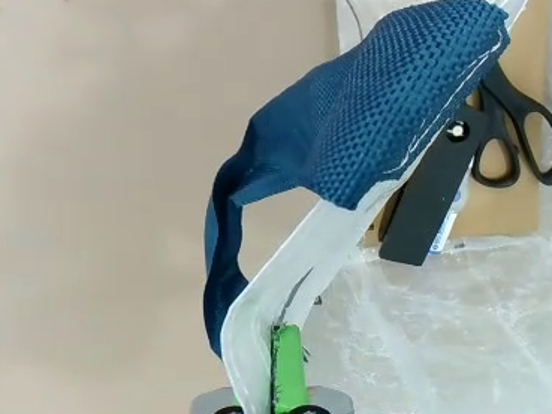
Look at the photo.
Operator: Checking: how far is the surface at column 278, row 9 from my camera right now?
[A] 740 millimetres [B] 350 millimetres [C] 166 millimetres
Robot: [B] 350 millimetres
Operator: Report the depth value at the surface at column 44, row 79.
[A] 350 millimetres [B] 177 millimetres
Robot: [A] 350 millimetres
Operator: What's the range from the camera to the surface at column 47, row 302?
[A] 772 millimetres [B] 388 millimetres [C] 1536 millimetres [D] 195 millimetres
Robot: [B] 388 millimetres
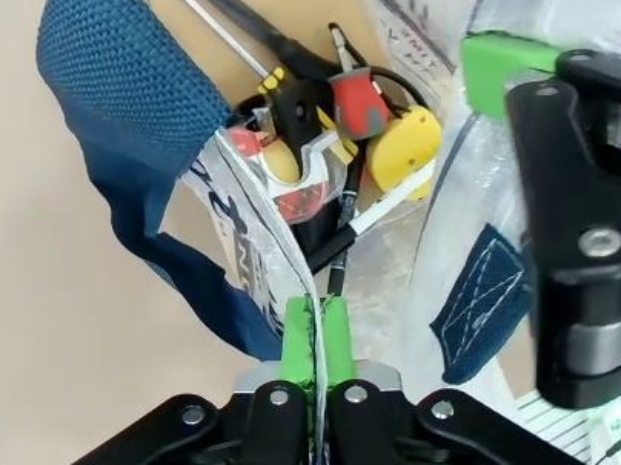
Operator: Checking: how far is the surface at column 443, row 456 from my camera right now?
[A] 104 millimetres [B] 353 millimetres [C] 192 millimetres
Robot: [A] 104 millimetres
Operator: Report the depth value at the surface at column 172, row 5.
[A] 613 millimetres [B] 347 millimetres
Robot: [B] 347 millimetres
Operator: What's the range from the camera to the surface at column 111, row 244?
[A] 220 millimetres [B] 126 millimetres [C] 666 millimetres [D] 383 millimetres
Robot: [D] 383 millimetres
